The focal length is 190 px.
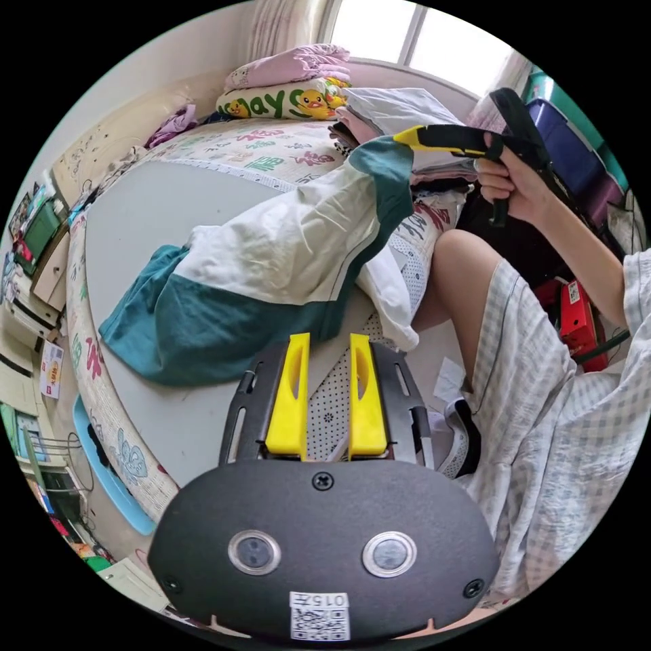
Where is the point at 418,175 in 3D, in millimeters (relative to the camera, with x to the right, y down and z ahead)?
(229, -389, 346)

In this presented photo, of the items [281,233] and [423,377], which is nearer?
[281,233]

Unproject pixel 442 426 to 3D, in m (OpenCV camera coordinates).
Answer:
(0.290, 0.238, 0.392)

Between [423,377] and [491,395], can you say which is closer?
[491,395]

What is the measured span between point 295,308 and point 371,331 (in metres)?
0.100

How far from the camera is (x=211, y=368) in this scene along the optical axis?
17.6 cm

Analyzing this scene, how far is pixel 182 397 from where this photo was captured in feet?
0.569

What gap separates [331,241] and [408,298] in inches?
5.17

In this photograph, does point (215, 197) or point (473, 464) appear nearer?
point (473, 464)

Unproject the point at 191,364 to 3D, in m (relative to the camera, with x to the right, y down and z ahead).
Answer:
(-0.140, 0.034, 0.166)

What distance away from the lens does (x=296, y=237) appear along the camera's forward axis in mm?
170

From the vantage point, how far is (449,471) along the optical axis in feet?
0.793

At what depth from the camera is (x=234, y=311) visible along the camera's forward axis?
6.80 inches

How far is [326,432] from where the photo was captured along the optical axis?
0.191m

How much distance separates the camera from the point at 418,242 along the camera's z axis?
320 millimetres

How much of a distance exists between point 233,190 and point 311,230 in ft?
1.058

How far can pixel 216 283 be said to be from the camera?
0.164m

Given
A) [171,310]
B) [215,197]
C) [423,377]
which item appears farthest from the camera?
[423,377]

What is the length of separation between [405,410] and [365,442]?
0.023 metres

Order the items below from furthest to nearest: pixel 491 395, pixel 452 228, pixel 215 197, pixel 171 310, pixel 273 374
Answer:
pixel 452 228, pixel 215 197, pixel 491 395, pixel 171 310, pixel 273 374

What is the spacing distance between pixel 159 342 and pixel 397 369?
22.2cm

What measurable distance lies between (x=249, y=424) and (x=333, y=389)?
0.142 m

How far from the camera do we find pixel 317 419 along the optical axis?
0.190 metres
